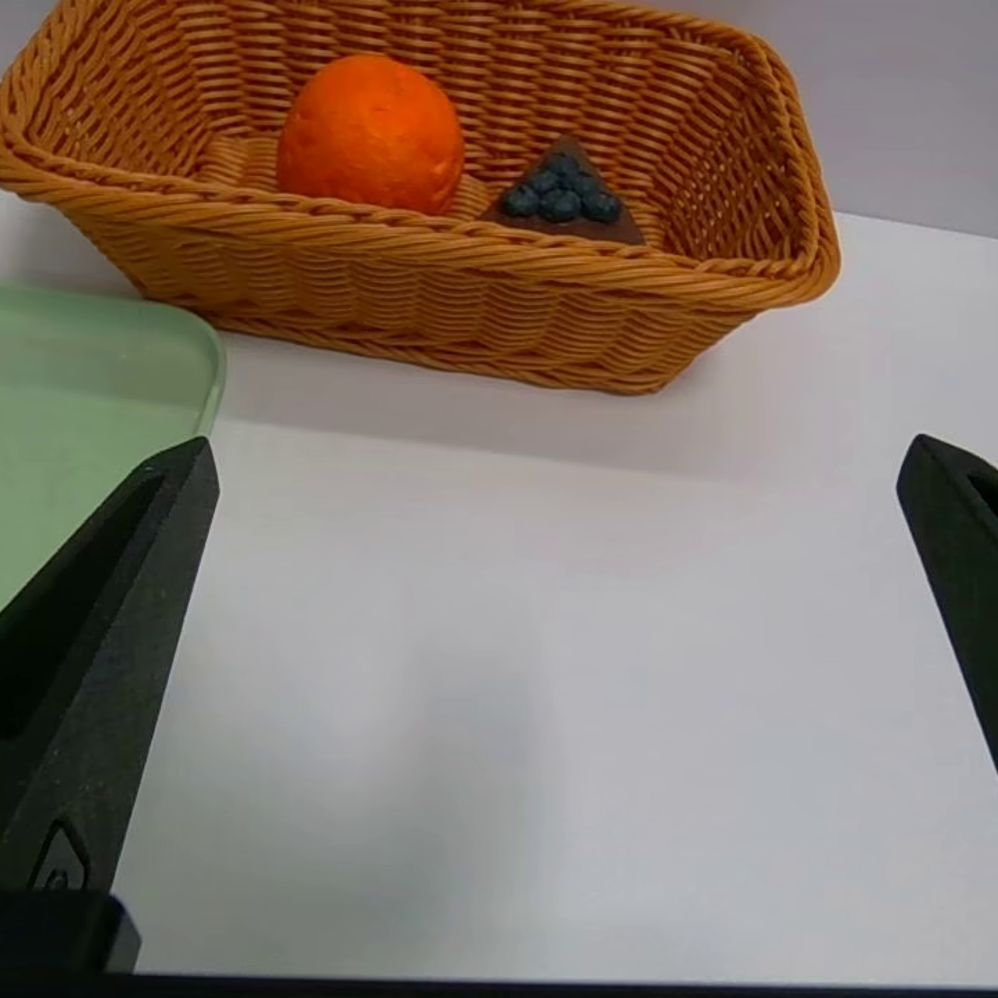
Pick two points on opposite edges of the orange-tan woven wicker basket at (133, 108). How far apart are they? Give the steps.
Real size: about 27.7 cm
Opposite edges: (24, 196), (825, 196)
Size in the image = 825 - 24 = 801 px
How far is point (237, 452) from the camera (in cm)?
33.8
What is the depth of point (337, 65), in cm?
35.2
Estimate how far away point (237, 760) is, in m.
0.264
